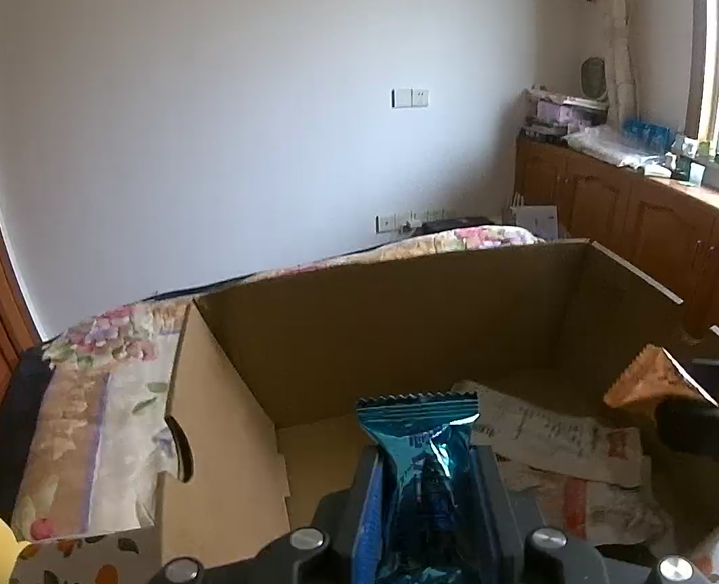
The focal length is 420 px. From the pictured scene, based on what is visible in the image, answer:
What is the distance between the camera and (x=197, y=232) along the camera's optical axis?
174.6cm

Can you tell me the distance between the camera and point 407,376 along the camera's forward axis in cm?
31.7

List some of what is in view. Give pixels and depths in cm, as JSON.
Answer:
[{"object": "snack packet", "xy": [423, 500], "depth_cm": 10.0}, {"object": "open cardboard box", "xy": [406, 323], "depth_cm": 29.6}]

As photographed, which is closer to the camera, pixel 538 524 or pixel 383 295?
pixel 538 524

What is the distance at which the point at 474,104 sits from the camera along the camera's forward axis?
181.3 cm

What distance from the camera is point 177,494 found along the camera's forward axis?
0.136 meters

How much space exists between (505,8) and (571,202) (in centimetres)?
103.1

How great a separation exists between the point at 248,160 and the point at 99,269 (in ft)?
2.743

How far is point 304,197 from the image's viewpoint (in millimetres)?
1825

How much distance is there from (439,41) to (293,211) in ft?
3.320

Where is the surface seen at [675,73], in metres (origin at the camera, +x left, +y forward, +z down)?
(-1.294, 1.258, -1.043)

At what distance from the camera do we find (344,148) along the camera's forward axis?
177.1cm

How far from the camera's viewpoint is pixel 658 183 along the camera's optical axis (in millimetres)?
1183

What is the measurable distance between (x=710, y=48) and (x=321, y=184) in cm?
184.2

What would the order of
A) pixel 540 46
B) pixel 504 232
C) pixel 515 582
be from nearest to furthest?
pixel 515 582 → pixel 504 232 → pixel 540 46

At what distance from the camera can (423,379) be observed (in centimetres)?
32.2

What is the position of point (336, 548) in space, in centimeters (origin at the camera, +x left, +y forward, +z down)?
(0.6, 7.1, 5.0)

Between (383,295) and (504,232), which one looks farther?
(504,232)
